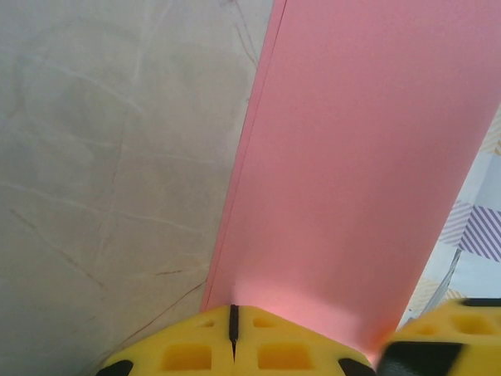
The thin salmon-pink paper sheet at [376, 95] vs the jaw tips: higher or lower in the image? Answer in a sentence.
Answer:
In the image, the thin salmon-pink paper sheet at [376, 95] appears higher than the jaw tips.
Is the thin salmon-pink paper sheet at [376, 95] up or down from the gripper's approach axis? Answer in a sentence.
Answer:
The gripper should go up.
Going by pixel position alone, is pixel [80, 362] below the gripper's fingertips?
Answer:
Yes.
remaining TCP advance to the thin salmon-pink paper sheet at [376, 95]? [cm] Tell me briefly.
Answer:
3 centimeters ahead.
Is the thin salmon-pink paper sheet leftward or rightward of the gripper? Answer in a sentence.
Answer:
For the thin salmon-pink paper sheet, it's right.
